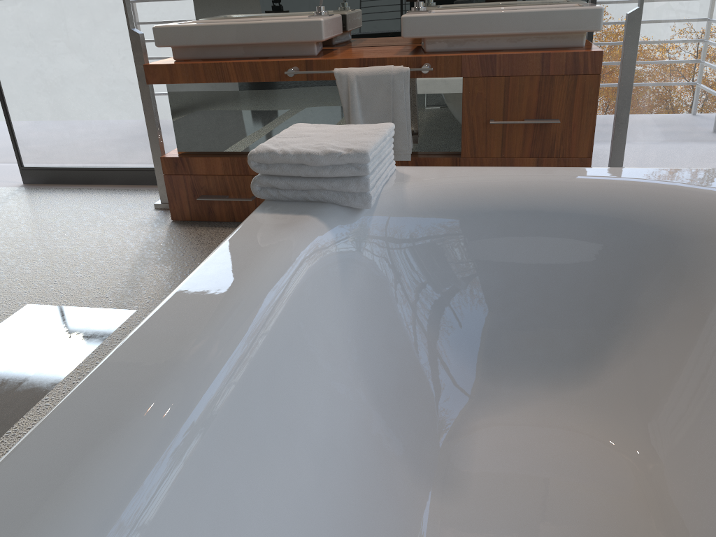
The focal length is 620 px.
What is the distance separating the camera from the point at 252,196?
9.09 feet

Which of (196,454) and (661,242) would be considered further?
(661,242)

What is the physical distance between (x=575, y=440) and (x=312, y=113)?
5.75ft

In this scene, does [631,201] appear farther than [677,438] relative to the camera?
Yes

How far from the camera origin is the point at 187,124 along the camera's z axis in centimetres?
276

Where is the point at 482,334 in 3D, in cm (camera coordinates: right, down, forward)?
(31, 18, 155)

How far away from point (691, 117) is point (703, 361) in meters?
7.56

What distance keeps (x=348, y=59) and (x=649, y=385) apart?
1670 millimetres

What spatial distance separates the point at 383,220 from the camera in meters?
1.50

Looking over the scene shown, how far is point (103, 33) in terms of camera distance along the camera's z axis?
5.51 metres

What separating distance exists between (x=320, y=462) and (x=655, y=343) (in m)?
0.84

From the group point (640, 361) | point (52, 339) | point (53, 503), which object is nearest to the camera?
point (53, 503)

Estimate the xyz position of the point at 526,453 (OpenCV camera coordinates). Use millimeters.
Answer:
(366, 415, 1346)

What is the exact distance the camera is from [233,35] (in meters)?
2.57

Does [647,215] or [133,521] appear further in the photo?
[647,215]

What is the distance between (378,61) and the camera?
8.00ft

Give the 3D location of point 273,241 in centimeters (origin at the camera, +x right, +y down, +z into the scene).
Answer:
(-17, -4, 126)

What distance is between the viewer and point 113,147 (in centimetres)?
848

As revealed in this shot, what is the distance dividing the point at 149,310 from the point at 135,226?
0.90 meters

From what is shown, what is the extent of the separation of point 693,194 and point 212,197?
198cm

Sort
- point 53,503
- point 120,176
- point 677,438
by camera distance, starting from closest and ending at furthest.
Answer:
1. point 53,503
2. point 677,438
3. point 120,176

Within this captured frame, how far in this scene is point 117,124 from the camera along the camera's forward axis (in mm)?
9043

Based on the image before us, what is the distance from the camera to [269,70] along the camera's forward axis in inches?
99.9
